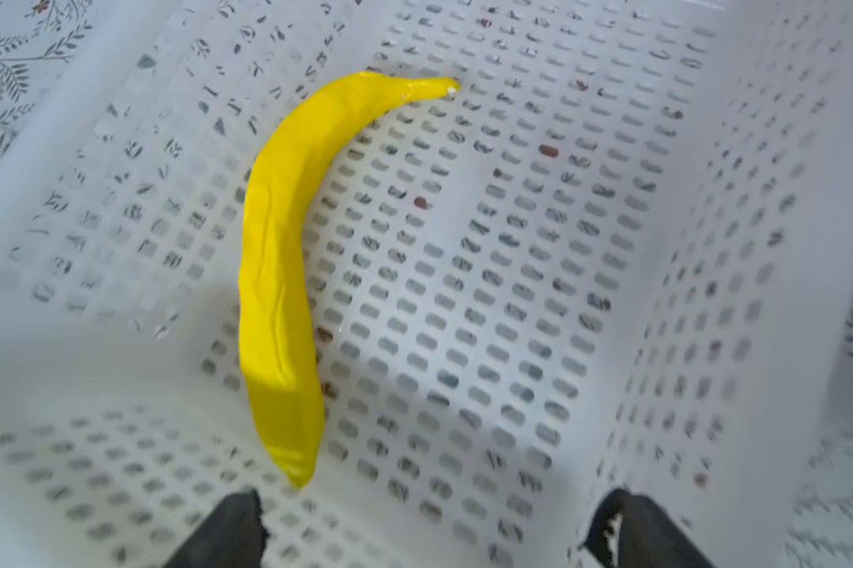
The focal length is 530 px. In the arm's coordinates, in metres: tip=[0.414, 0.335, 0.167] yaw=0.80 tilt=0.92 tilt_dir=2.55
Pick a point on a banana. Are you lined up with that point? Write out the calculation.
Banana: at (277, 345)
Where the gripper would land, going straight down: (516, 508)
Gap right in the picture ≈ -0.097 m
Gap up in the picture ≈ 0.059 m
Picture right, in the arm's axes = (cos(yaw), sin(yaw)) = (cos(0.80), sin(0.80)) = (0.697, 0.717)
Picture up, in the arm's axes = (-sin(yaw), cos(yaw)) = (-0.717, 0.697)
Move = gap right × picture right + gap up × picture up = -0.097 × (0.697, 0.717) + 0.059 × (-0.717, 0.697) = (-0.110, -0.028) m
Target = tip + move = (0.414, 0.335) + (-0.110, -0.028) = (0.304, 0.307) m
Distance to move = √((-0.110)² + (-0.028)²) = 0.114 m
Lined up (within 0.02 m)? 0.114 ≥ 0.02, so no
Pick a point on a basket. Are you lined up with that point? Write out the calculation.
Basket: at (583, 237)
Where the gripper would land, going straight down: (516, 508)
Gap right in the picture ≈ 0.038 m
Gap up in the picture ≈ 0.109 m
Picture right, in the arm's axes = (cos(yaw), sin(yaw)) = (cos(0.80), sin(0.80)) = (0.697, 0.717)
Picture up, in the arm's axes = (-sin(yaw), cos(yaw)) = (-0.717, 0.697)
Move = gap right × picture right + gap up × picture up = 0.038 × (0.697, 0.717) + 0.109 × (-0.717, 0.697) = (-0.052, 0.103) m
Target = tip + move = (0.414, 0.335) + (-0.052, 0.103) = (0.362, 0.438) m
Distance to move = √((-0.052)² + 0.103²) = 0.115 m
Lined up (within 0.02 m)? 0.115 ≥ 0.02, so no
